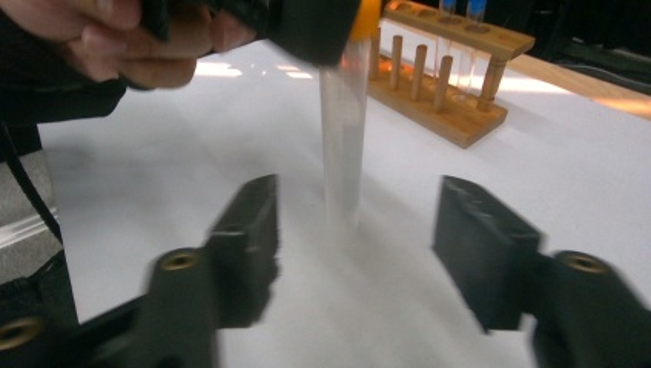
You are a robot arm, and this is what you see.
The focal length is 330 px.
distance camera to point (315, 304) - 21.3 cm
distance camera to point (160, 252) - 24.7 cm
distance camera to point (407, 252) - 23.7 cm
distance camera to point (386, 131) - 33.8 cm
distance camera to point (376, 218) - 26.0 cm
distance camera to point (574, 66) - 164.5 cm
